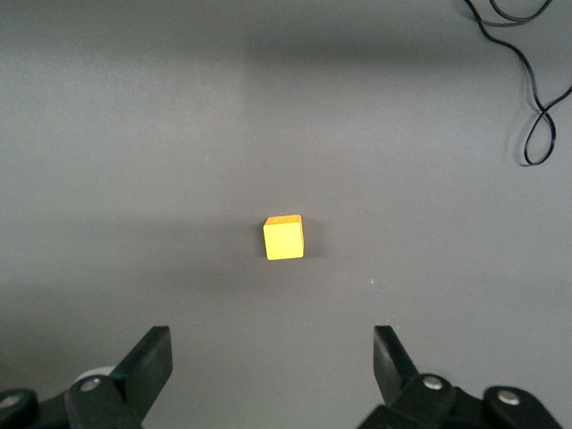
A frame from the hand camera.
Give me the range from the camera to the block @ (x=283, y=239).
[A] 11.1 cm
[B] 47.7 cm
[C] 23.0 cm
[B]

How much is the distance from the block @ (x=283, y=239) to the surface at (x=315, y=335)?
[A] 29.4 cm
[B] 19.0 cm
[B]

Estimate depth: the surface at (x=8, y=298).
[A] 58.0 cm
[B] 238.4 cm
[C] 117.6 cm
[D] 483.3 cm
[A]

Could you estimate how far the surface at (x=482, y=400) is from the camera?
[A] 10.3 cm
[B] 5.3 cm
[A]

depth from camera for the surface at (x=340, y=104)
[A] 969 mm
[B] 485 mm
[B]

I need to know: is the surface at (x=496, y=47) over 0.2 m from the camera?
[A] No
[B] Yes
[B]

